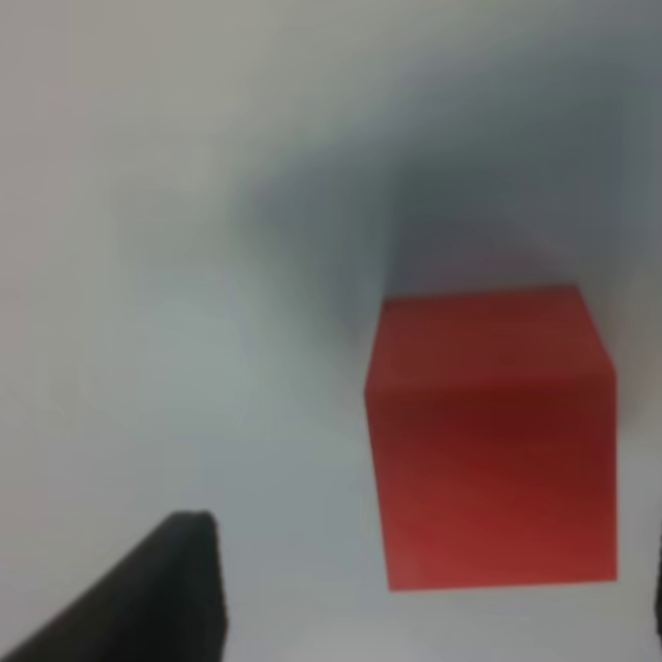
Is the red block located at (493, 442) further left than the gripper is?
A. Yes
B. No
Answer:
B
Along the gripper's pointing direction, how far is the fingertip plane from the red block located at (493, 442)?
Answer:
0.6 in
